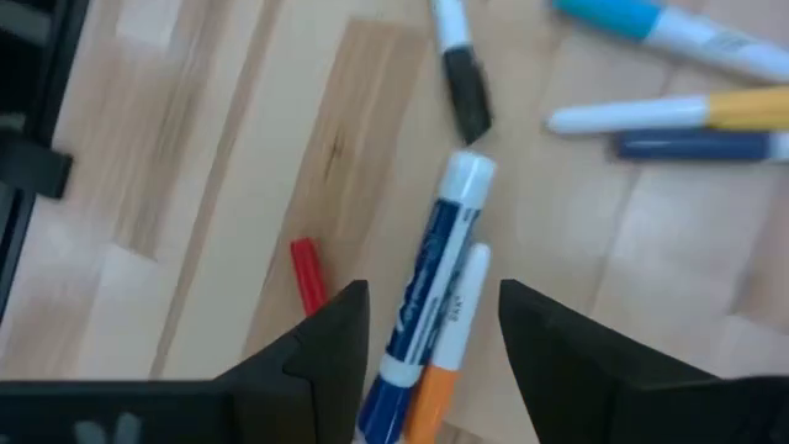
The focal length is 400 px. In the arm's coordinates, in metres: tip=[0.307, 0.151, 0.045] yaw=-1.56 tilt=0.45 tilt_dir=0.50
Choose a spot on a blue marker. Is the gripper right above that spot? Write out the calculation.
Blue marker: at (470, 173)
Going straight down, the gripper lands at: (448, 277)
Error right in the image ≈ 0.008 m
Error up in the image ≈ 0.038 m
Image right, in the arm's axes = (cos(yaw), sin(yaw)) = (cos(-1.56), sin(-1.56)) = (0.011, -1.000)
Image up, in the arm's axes = (-sin(yaw), cos(yaw)) = (1.000, 0.011)
Move = error right × image right + error up × image up = 0.008 × (0.011, -1.000) + 0.038 × (1.000, 0.011) = (0.038, -0.008) m
New position = tip + move = (0.307, 0.151) + (0.038, -0.008) = (0.345, 0.143) m
Distance to move = √(0.038² + (-0.008)²) = 0.039 m
Lined up (within 0.02 m)? 0.039 ≥ 0.02, so no
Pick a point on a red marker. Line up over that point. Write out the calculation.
Red marker: at (302, 247)
Going straight down, the gripper lands at: (448, 277)
Error right in the image ≈ -0.061 m
Error up in the image ≈ 0.011 m
Image right, in the arm's axes = (cos(yaw), sin(yaw)) = (cos(-1.56), sin(-1.56)) = (0.011, -1.000)
Image up, in the arm's axes = (-sin(yaw), cos(yaw)) = (1.000, 0.011)
Move = error right × image right + error up × image up = -0.061 × (0.011, -1.000) + 0.011 × (1.000, 0.011) = (0.010, 0.061) m
New position = tip + move = (0.307, 0.151) + (0.010, 0.061) = (0.317, 0.212) m
Distance to move = √(0.010² + 0.061²) = 0.062 m
Lined up before the move (within 0.02 m)? 0.062 ≥ 0.02, so no
